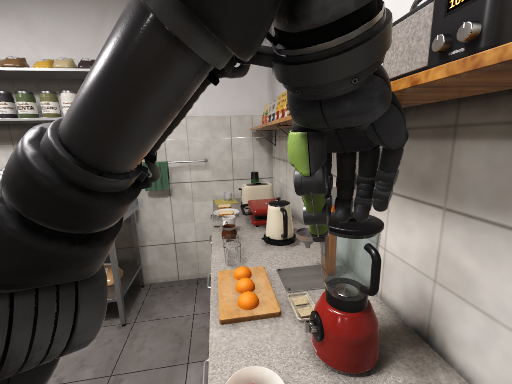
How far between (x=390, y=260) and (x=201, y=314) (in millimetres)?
1675

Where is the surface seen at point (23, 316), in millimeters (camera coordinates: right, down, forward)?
(-146, 78, 155)

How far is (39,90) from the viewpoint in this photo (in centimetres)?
200.6

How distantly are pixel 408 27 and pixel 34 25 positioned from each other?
2.643 metres

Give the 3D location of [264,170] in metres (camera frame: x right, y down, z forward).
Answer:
(0.083, -0.211, 2.434)

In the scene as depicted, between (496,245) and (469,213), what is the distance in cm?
8.0

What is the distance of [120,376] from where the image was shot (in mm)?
1501

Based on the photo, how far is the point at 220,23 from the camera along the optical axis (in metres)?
0.096

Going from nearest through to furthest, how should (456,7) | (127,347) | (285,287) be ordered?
(456,7) → (285,287) → (127,347)

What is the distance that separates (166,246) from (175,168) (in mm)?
775

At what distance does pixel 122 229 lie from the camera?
91.68 inches

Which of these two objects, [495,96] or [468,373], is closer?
[495,96]

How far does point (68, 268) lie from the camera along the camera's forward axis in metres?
0.155

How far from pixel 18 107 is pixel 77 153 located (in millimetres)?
2503

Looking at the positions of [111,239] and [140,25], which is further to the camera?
[111,239]

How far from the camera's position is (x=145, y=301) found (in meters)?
2.201

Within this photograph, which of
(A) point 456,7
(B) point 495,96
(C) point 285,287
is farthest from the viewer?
(C) point 285,287

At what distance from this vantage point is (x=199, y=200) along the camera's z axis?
239.1 cm

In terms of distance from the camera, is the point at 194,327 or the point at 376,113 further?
the point at 194,327

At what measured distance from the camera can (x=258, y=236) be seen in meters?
1.463

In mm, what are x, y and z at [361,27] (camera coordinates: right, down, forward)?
(48, -75, 113)

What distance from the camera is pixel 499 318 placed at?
1.659 ft

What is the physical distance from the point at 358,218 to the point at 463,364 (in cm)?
65.3
